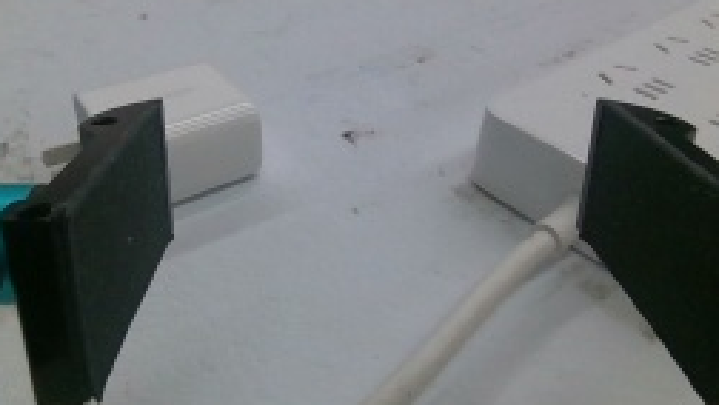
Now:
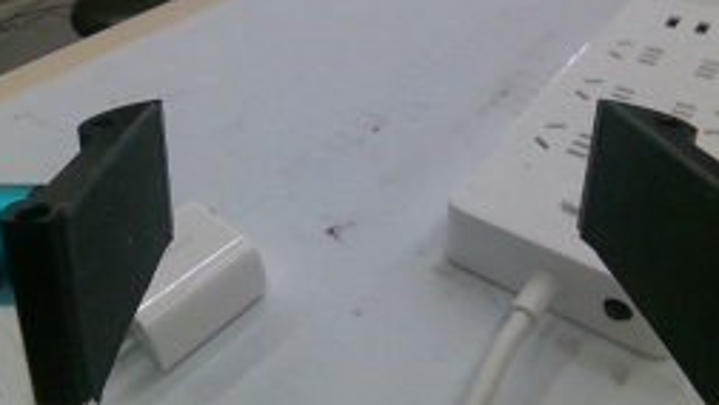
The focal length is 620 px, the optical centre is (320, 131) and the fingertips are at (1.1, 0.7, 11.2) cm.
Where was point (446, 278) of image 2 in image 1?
[464, 199]
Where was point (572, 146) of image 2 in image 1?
[640, 87]
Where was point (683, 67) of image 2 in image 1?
out of view
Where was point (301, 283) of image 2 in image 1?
[301, 173]
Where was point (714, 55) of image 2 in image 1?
out of view
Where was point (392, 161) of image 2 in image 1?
[431, 88]
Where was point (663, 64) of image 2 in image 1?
out of view
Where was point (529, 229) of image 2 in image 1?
[573, 146]
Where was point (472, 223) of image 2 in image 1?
[508, 134]
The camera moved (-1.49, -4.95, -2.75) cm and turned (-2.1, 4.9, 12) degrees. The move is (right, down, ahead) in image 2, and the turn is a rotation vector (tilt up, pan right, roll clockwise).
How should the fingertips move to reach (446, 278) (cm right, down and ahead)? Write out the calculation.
In image 1: (464, 199)
Lens distortion: small
Corrected for the turn = (464, 199) rotated by (2.1, -4.9, -12) degrees = (418, 150)
Shift in y = 150 - 278 = -128 px
Pixels from centre = 150 - 131 = 19 px
Depth = (focal length · move down - pixels from centre · move ahead) / shift = (620 · (-4.95) - 19 · (-2.75)) / (-128) = (-3069 - (-52.25)) / (-128) = -3016.75 / (-128) = 23.6 cm
Right of the camera = (x - centre x) · depth / focal length = (446 - 320) · 23.6 / 620 = 4.8 cm
Down from the camera = (y - centre y) · depth / focal length = (278 - 131) · 23.6 / 620 = 5.6 cm
From the fingertips = (right, down, depth) - fingertips = (4.8, 5.6, 23.6) - (1.1, 0.7, 11.2) = (3.7, 4.9, 12.4) cm
Is that point where the fingertips would close? no
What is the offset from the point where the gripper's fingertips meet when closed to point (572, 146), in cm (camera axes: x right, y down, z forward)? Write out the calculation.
In image 1: (640, 87)
Lens distortion: small
Corrected for the turn = (640, 87) rotated by (2.1, -4.9, -12) degrees = (560, 8)
Shift in y = 8 - 146 = -138 px
Pixels from centre = 8 - 131 = -123 px
Depth = (focal length · move down - pixels from centre · move ahead) / shift = (620 · (-4.95) - (-123) · (-2.75)) / (-138) = (-3069 - 338.25) / (-138) = -3407.25 / (-138) = 24.7 cm
Right of the camera = (x - centre x) · depth / focal length = (572 - 320) · 24.7 / 620 = 10.0 cm
Down from the camera = (y - centre y) · depth / focal length = (146 - 131) · 24.7 / 620 = 0.6 cm
From the fingertips = (right, down, depth) - fingertips = (10.0, 0.6, 24.7) - (1.1, 0.7, 11.2) = (8.9, -0.1, 13.5) cm
Is that point where the fingertips would close? no
